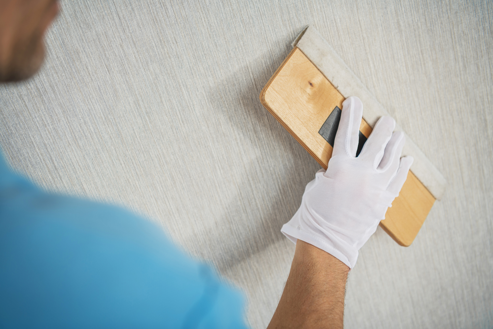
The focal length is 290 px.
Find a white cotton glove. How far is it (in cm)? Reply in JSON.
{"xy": [352, 187], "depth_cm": 39.5}
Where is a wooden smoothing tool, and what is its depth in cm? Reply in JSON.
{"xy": [319, 123], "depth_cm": 39.2}
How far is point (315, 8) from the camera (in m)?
0.41
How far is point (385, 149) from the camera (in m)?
0.42
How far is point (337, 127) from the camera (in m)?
0.40
